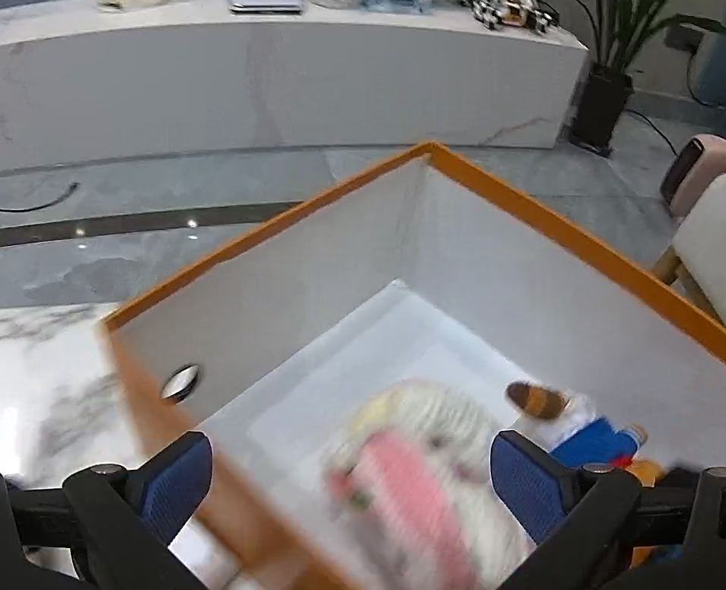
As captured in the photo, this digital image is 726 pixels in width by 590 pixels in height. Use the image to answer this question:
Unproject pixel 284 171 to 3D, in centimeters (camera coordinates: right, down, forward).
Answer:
(-16.4, -26.1, 117.8)

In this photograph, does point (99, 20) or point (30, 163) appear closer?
point (99, 20)

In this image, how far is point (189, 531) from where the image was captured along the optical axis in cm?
22.8

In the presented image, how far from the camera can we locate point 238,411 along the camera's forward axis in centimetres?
30.3

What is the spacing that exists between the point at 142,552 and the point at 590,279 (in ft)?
0.893

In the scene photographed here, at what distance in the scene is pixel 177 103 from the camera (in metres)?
1.073

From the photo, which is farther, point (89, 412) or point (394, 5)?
point (394, 5)

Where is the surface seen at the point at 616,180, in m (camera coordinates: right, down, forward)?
(0.670, -0.306, 1.383)

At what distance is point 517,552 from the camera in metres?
0.210

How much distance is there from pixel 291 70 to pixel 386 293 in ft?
2.810

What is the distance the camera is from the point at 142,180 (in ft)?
3.589

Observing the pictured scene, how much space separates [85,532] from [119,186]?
3.681ft

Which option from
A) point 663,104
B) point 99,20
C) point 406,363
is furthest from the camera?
point 663,104

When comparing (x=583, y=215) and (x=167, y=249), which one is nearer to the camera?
(x=167, y=249)

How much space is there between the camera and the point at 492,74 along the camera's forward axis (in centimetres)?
121.2

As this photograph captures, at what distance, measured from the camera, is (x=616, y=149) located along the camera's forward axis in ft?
4.947

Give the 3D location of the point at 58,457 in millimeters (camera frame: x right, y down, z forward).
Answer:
(-167, 89, 271)

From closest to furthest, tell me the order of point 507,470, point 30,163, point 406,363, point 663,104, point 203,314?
point 507,470
point 203,314
point 406,363
point 30,163
point 663,104

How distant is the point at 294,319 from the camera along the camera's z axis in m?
0.313

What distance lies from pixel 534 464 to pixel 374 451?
10.9cm

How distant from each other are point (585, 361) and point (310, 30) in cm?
94.6

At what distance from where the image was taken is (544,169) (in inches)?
53.25

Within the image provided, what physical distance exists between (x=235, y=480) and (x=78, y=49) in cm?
105.2
